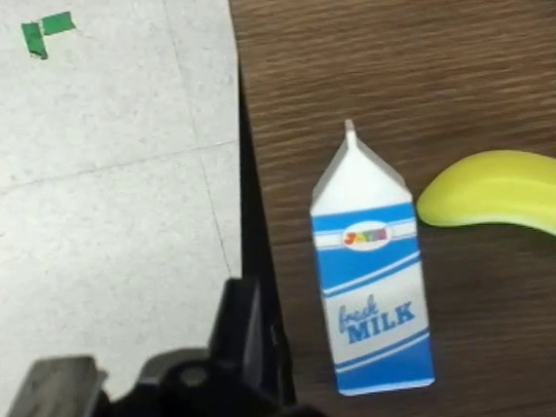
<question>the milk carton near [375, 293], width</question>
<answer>4.0 cm</answer>
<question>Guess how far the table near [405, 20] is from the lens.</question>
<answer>29.7 cm</answer>
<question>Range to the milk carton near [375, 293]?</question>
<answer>27.5 cm</answer>
